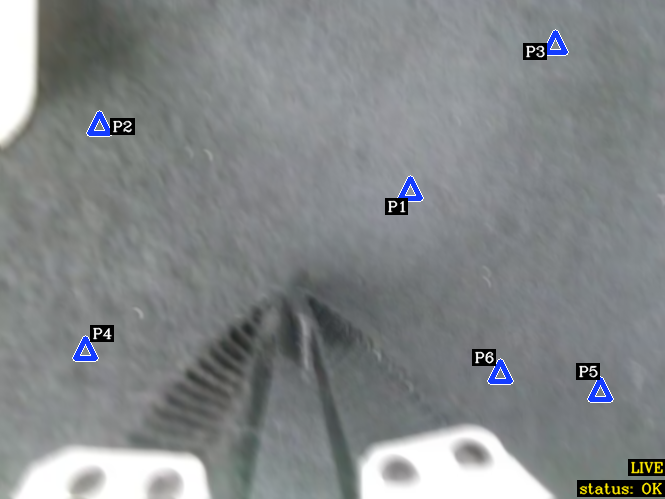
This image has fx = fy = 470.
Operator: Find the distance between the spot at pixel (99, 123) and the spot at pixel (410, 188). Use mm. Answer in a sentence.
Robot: The spot at pixel (410, 188) lies at a distance from the spot at pixel (99, 123) of about 80 mm.
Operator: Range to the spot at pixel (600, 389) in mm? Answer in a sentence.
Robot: The spot at pixel (600, 389) lies at roughly 136 mm from the camera.
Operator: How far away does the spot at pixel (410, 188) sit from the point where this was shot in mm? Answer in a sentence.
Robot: From the viewpoint of this photo, the spot at pixel (410, 188) is 125 mm away.
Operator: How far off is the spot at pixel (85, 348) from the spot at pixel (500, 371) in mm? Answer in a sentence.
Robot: The spot at pixel (500, 371) and the spot at pixel (85, 348) are 111 mm apart.
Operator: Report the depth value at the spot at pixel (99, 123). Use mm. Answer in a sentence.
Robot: From where the picture was taken, the spot at pixel (99, 123) is about 116 mm away.
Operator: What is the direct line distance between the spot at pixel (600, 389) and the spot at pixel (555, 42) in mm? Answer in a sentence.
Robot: The direct distance between the spot at pixel (600, 389) and the spot at pixel (555, 42) works out to 97 mm.
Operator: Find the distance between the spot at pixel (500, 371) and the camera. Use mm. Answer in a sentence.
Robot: As far as I can tell, the spot at pixel (500, 371) is 133 mm from the camera.
